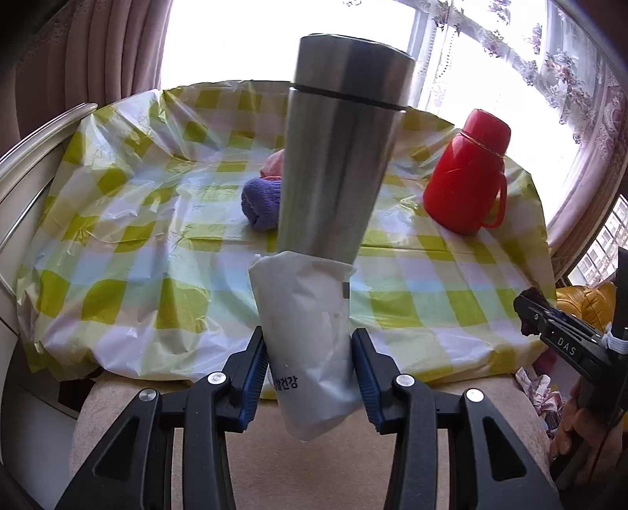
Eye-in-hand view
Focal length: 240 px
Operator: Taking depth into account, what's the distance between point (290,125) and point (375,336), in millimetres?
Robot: Roughly 188 millimetres.
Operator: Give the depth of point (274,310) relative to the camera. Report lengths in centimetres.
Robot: Roughly 10 centimetres.
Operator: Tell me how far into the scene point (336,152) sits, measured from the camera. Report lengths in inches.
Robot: Roughly 4 inches.
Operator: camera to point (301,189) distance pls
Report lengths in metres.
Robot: Roughly 0.13 metres.
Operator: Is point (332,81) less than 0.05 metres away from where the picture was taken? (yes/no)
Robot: No.
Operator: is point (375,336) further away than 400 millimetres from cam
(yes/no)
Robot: No.
